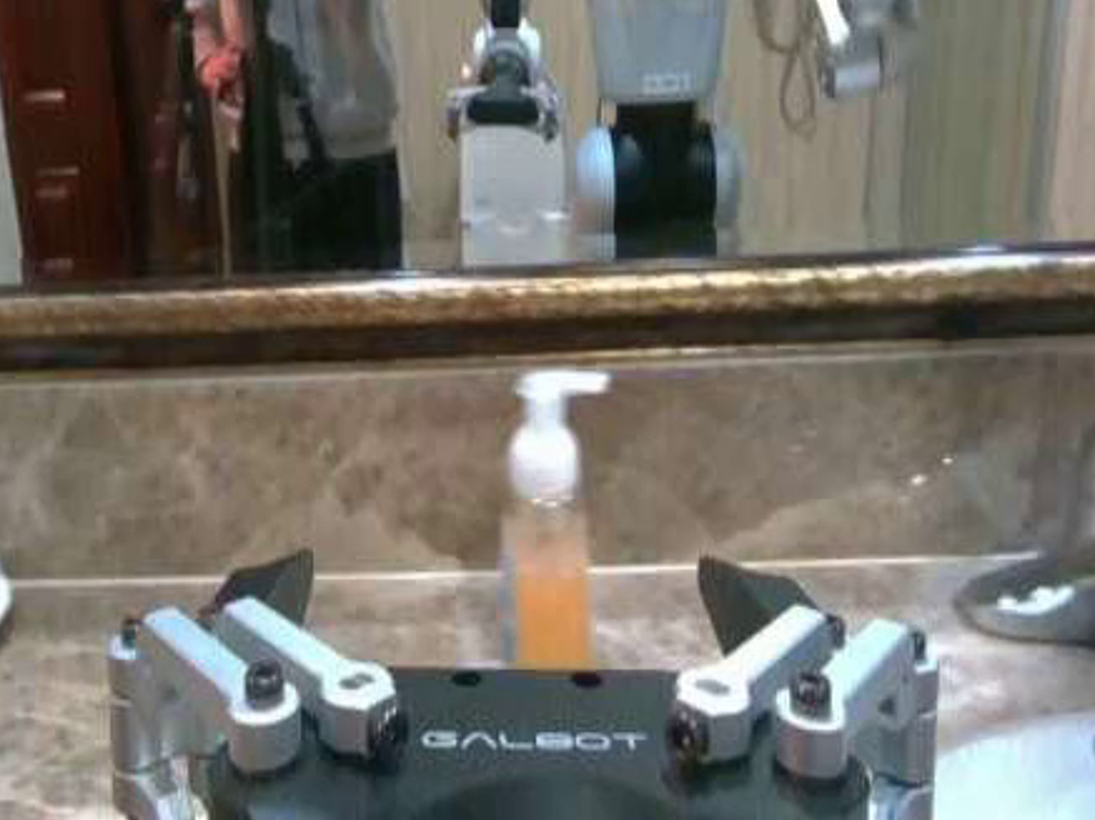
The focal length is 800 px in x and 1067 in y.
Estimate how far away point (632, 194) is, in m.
1.009
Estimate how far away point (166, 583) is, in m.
0.511
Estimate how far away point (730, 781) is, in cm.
10.6
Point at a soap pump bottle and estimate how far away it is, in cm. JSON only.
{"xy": [542, 535], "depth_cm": 39.7}
